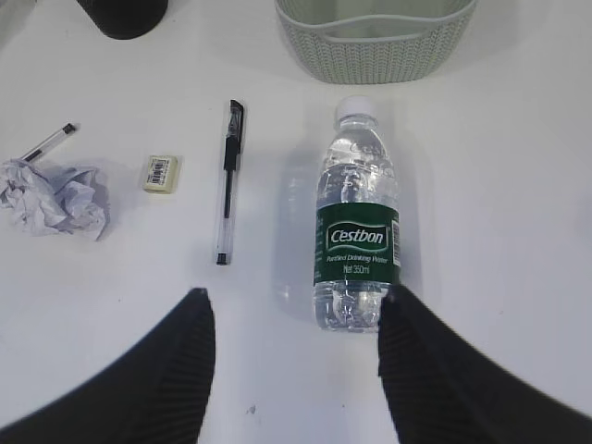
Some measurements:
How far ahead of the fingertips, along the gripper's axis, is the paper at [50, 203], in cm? Roughly 22.3 centimetres.
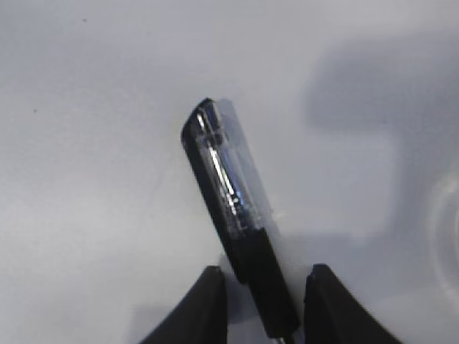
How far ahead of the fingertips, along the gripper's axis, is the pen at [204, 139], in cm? Roughly 1.7 centimetres.
